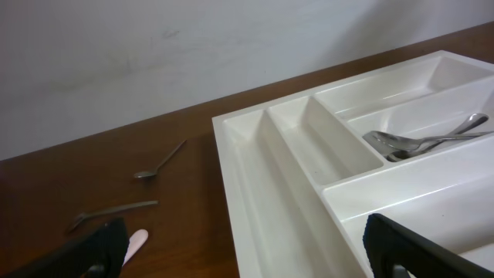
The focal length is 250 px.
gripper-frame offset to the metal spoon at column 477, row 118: Right by 33.0 cm, down by 5.8 cm and forward by 26.4 cm
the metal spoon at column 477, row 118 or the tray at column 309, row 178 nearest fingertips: The tray
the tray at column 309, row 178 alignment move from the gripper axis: Right by 6.6 cm and down by 8.2 cm
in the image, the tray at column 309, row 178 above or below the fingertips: Above
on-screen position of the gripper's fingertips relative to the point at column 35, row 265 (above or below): Above
